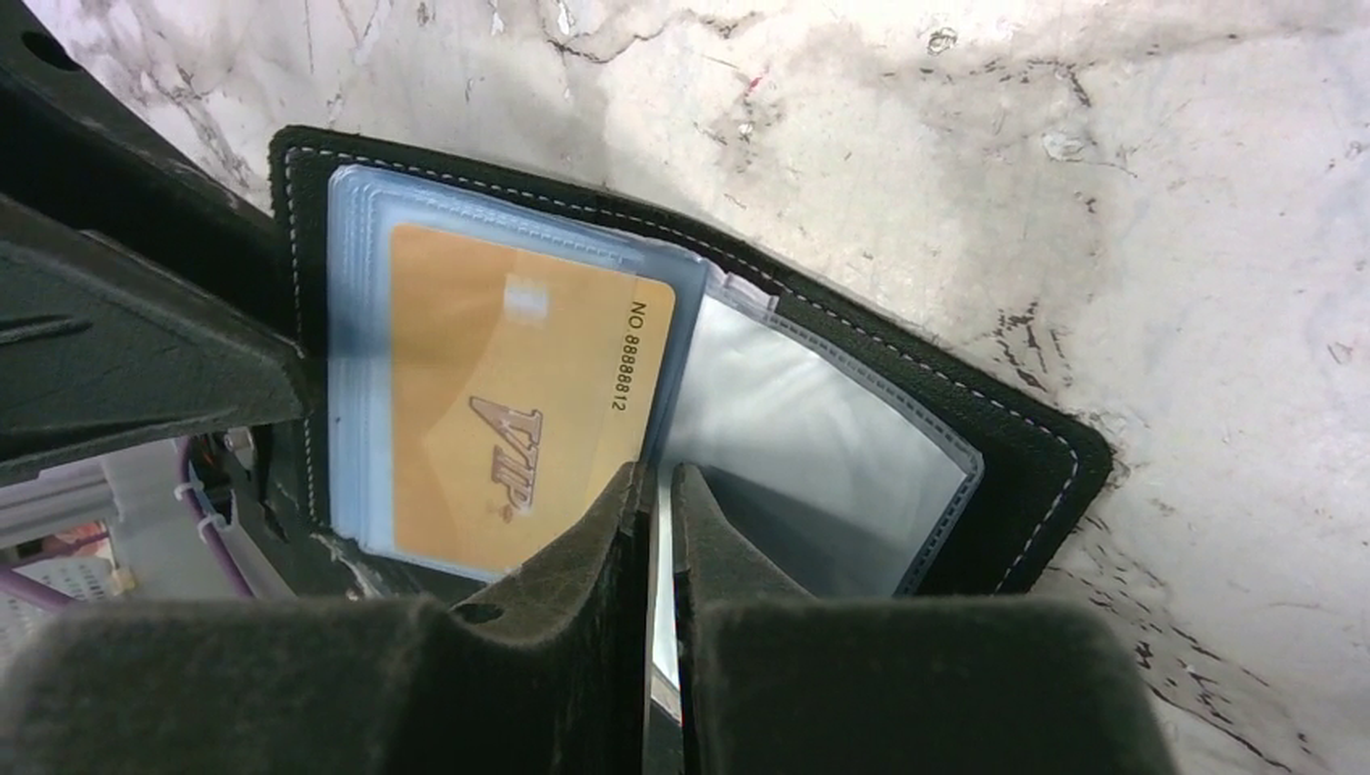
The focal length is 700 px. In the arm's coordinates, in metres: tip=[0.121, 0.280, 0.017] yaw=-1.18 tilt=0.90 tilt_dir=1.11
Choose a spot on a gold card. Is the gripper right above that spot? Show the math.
Gold card: pixel (503, 406)
Where the gripper would land: (687, 471)
Offset right in the picture ≈ -0.027 m
Offset up in the picture ≈ 0.016 m
Picture right, in the arm's axes = (cos(yaw), sin(yaw)) = (cos(-1.18), sin(-1.18)) = (0.381, -0.925)
Picture up, in the arm's axes = (-sin(yaw), cos(yaw)) = (0.925, 0.381)
Move = offset right × picture right + offset up × picture up = -0.027 × (0.381, -0.925) + 0.016 × (0.925, 0.381) = (0.005, 0.031) m
Goal = tip + move = (0.121, 0.280) + (0.005, 0.031) = (0.126, 0.311) m
Distance to move = √(0.005² + 0.031²) = 0.031 m
Lined up (within 0.02 m)? 0.031 ≥ 0.02, so no
